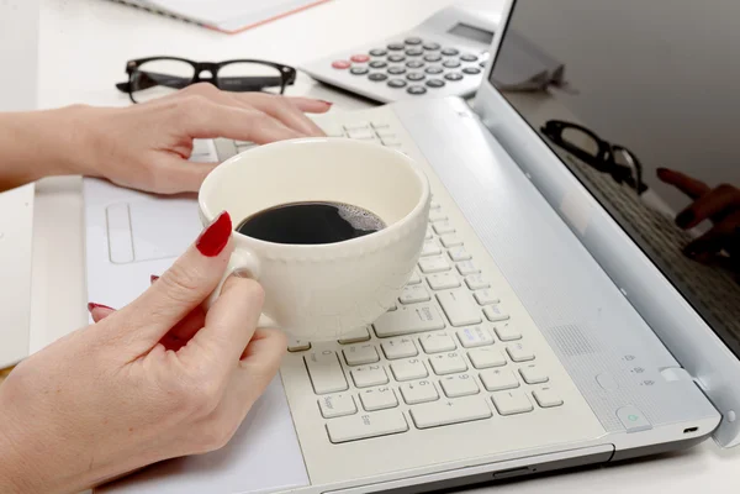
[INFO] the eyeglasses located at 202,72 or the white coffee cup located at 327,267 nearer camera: the white coffee cup
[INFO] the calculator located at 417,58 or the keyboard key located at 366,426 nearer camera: the keyboard key
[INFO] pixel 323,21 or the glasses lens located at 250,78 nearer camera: the glasses lens located at 250,78
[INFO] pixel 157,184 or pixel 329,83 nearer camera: pixel 157,184
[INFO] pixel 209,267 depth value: 0.531 metres
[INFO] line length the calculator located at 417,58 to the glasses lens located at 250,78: 0.127 metres
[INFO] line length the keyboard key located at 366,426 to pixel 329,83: 0.390 metres
